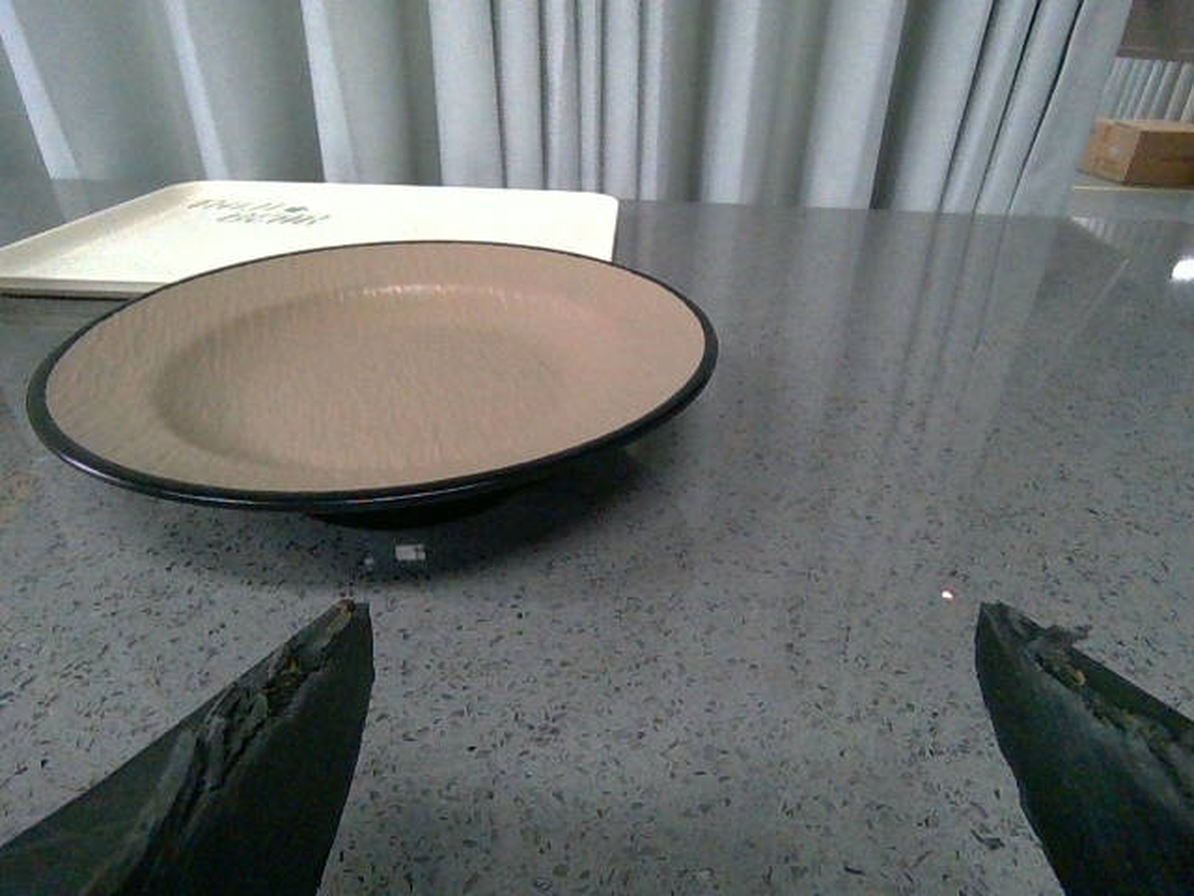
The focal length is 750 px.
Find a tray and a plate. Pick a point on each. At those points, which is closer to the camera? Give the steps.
Tray: pixel (180, 232), depth ≈ 56.3 cm
Plate: pixel (383, 374), depth ≈ 29.9 cm
Comparison: 29.9 < 56.3
Answer: plate
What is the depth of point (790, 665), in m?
0.195
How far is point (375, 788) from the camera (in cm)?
16.1
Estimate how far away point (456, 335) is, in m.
0.326
